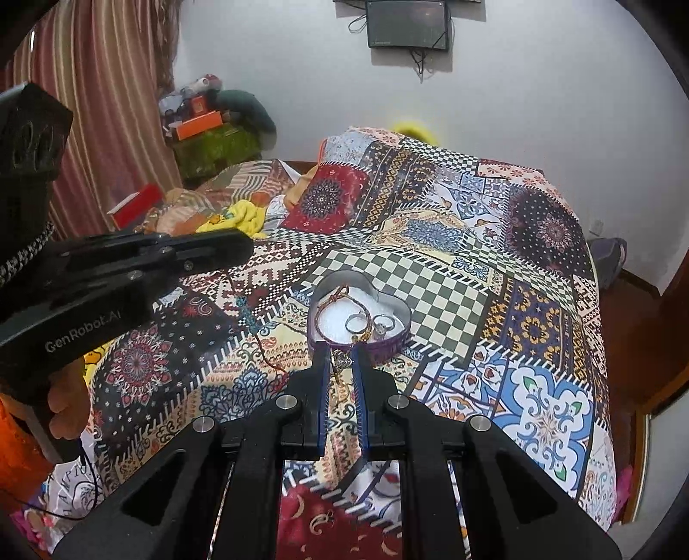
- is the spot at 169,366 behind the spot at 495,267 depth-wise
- no
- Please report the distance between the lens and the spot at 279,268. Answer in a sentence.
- From where the picture was taken, the spot at 279,268 is about 340 mm away.
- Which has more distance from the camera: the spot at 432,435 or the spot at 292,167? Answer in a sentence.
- Of the pair the spot at 292,167 and the spot at 432,435, the one farther out is the spot at 292,167.
